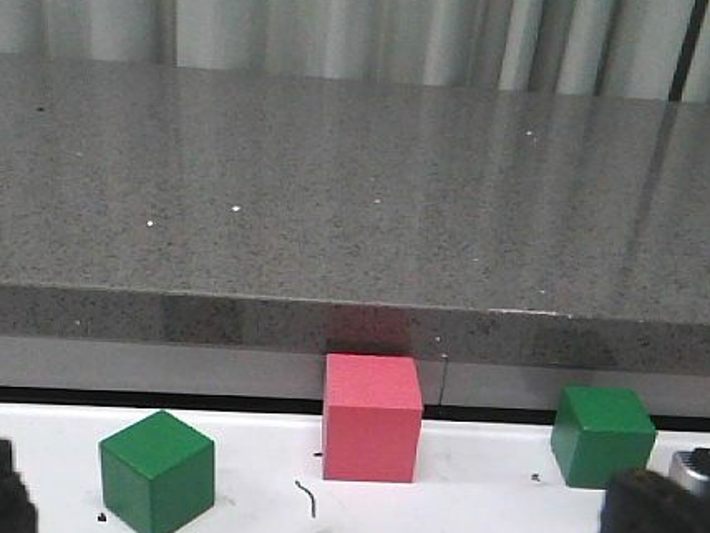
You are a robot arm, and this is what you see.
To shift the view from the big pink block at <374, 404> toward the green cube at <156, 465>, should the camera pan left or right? Left
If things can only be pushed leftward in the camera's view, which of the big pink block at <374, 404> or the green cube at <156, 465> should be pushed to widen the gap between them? The green cube
